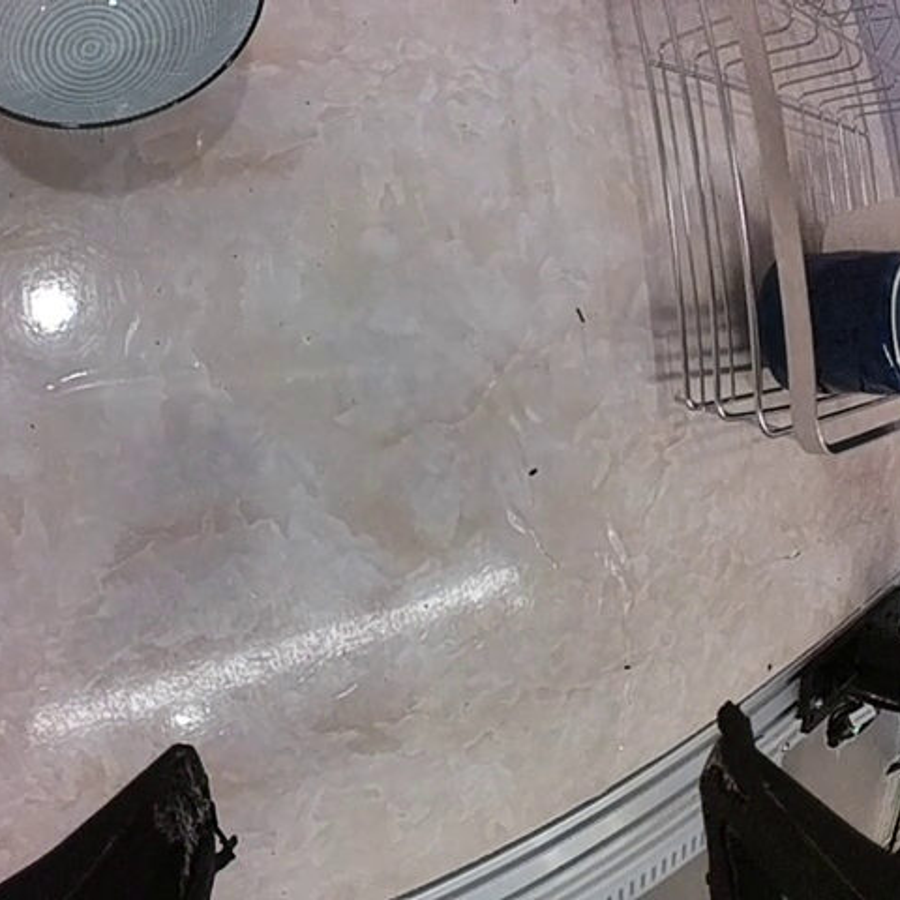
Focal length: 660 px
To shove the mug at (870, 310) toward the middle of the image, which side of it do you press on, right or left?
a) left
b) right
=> b
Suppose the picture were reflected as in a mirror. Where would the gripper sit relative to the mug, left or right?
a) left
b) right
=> b
